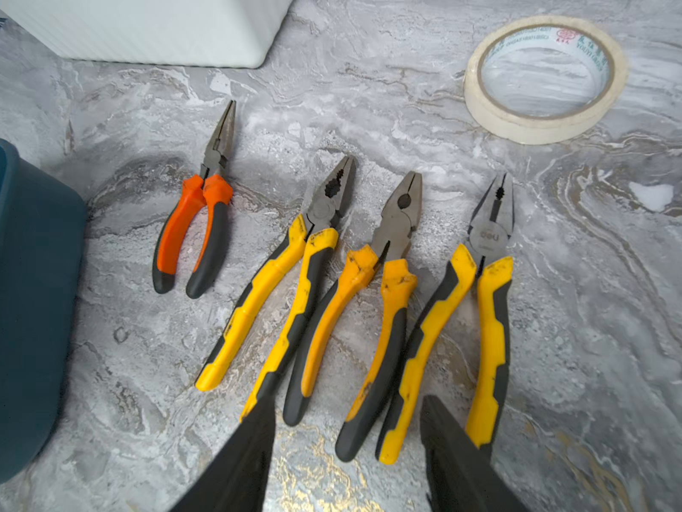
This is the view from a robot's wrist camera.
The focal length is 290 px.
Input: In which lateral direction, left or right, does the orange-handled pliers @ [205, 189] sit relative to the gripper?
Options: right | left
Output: left
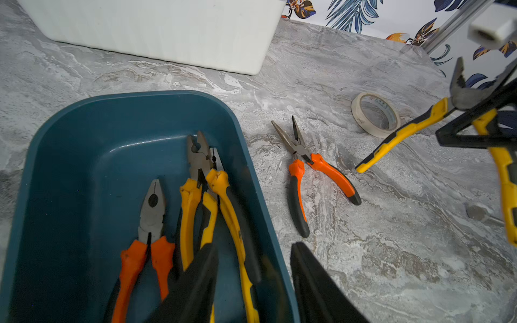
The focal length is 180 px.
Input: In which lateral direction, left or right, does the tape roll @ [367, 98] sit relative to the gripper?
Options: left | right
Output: right
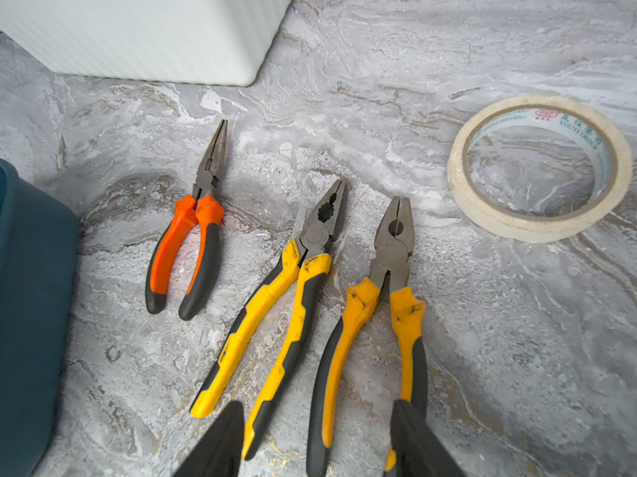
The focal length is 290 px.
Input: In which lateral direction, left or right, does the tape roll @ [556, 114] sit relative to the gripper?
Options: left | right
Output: right
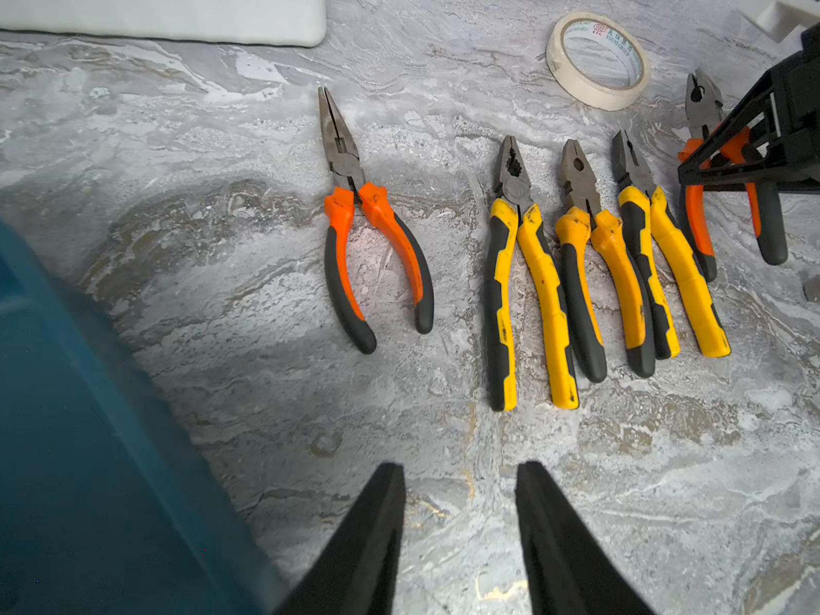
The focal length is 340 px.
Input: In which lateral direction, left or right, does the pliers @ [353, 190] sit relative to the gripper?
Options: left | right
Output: left
